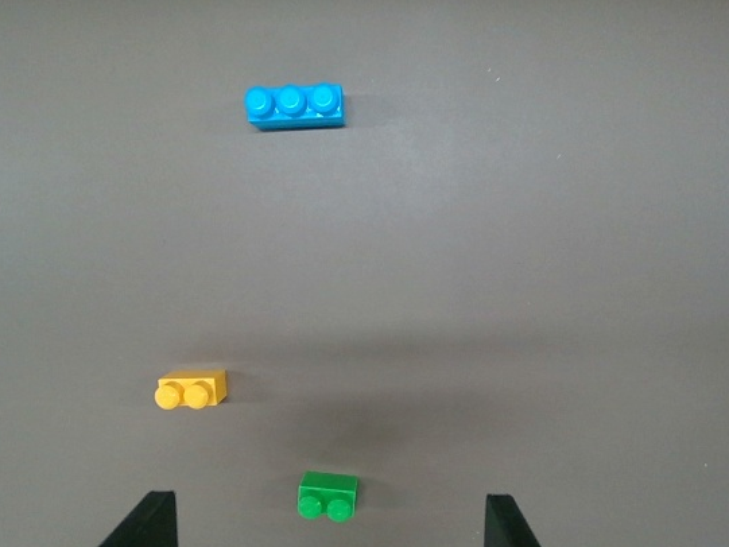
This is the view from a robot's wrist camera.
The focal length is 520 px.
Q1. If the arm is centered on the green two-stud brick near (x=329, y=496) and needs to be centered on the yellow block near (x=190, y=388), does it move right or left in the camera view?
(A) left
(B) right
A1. A

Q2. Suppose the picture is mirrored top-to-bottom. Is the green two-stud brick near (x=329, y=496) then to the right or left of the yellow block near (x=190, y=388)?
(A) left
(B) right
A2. B

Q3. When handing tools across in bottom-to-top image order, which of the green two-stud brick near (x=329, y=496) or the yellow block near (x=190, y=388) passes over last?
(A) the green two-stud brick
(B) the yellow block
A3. B

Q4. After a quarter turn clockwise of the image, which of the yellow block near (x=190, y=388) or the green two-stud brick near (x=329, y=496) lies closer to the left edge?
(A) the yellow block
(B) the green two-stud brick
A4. B

